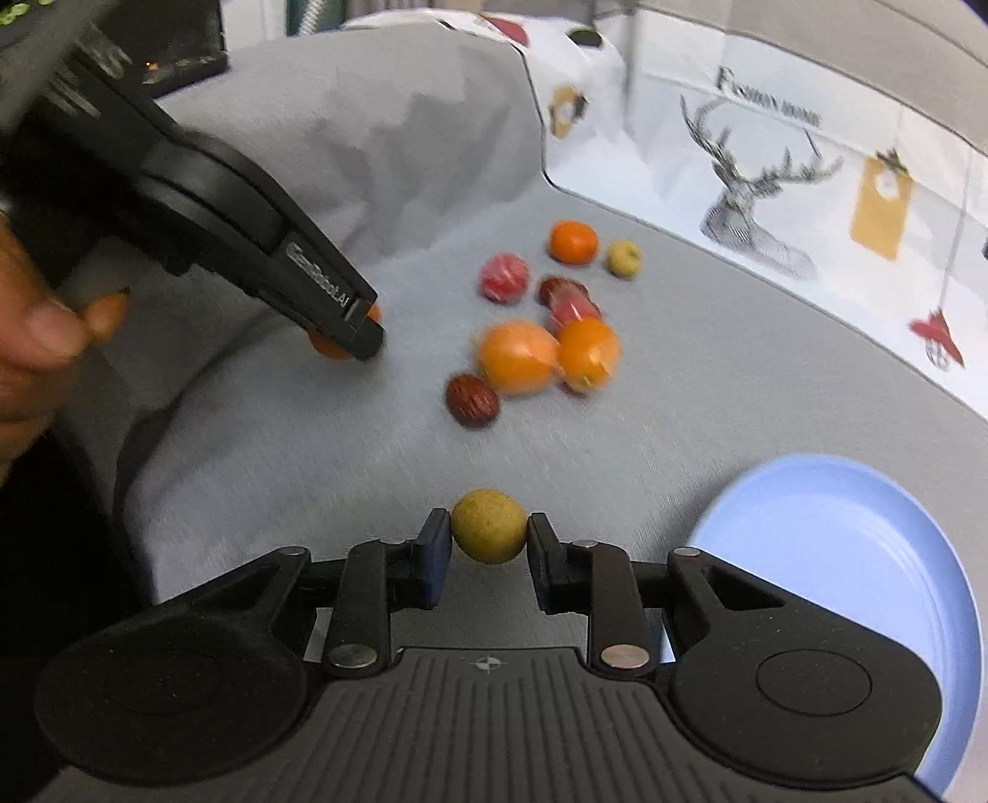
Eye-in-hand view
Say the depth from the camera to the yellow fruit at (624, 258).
0.313 m.
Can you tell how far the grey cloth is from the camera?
0.213 m.
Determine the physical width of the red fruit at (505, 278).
0.032 m.
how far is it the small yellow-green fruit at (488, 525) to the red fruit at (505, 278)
0.191 m.
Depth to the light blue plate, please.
0.172 m.
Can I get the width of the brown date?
0.031 m.
